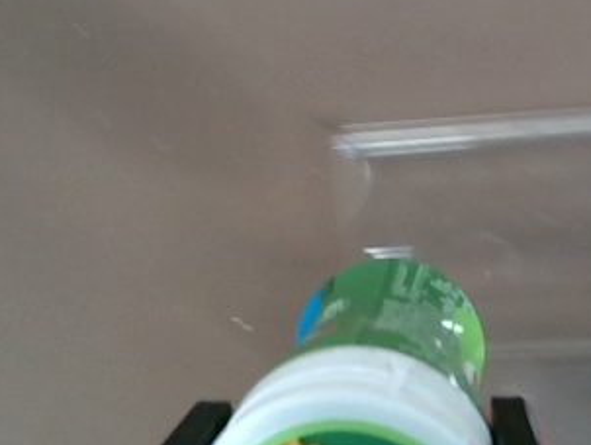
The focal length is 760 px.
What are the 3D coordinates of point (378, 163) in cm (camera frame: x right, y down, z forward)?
(4.3, -3.0, 38.2)

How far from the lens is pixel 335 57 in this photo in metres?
0.37

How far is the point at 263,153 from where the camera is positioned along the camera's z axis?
39.4cm

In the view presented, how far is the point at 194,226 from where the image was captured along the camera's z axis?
0.41 meters

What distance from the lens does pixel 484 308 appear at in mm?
393

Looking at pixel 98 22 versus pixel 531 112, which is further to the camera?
pixel 98 22

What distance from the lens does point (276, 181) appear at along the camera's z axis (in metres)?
0.40

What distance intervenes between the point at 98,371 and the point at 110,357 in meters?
0.01

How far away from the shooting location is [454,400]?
0.443 feet

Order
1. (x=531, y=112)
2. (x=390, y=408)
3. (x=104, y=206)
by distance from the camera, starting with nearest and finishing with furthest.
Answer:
(x=390, y=408) < (x=531, y=112) < (x=104, y=206)

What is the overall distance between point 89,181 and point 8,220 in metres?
0.05

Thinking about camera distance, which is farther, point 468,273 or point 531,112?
point 468,273

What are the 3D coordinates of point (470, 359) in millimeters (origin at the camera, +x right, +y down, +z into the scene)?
(42, 33, 181)

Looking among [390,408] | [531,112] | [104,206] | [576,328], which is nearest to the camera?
[390,408]

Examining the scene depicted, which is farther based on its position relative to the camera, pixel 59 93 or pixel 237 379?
pixel 237 379

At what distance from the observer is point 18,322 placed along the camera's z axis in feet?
1.49

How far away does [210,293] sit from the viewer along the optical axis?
424 mm

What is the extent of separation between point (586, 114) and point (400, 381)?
26.4 centimetres

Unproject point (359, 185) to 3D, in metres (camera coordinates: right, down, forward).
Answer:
(0.033, -0.019, 0.388)

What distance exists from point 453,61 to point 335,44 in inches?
2.31

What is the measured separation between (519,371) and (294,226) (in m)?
0.14

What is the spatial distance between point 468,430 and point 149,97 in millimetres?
304

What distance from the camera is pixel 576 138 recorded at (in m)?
0.36
